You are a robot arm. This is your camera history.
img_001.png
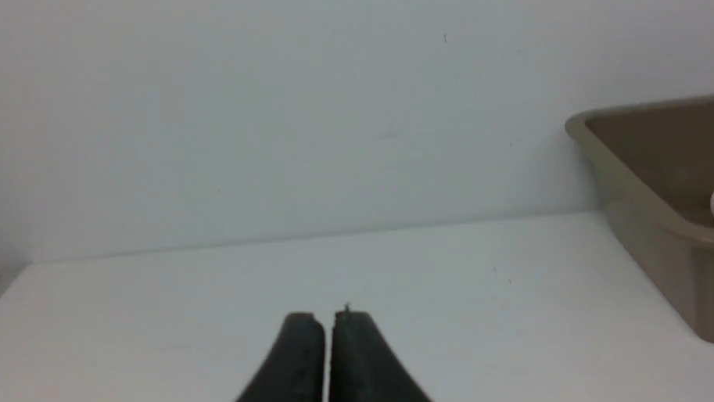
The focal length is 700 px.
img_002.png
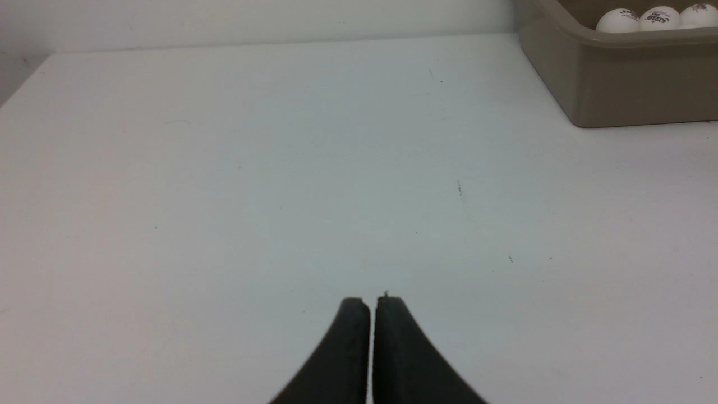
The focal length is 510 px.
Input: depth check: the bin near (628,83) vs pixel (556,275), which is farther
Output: The bin near (628,83).
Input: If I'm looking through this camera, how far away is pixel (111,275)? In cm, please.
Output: Approximately 31.1 centimeters.
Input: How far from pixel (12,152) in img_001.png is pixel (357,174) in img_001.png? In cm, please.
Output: Approximately 29.6 centimeters.
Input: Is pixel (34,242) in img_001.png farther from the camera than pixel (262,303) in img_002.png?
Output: Yes.
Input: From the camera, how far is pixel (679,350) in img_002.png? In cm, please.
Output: Approximately 26.9 centimeters.
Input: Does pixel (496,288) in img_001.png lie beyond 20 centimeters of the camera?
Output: Yes.
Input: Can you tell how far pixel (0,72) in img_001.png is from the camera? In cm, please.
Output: Approximately 55.5 centimeters.
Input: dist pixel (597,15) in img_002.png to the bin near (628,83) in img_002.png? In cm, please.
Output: Approximately 19.7 centimeters.
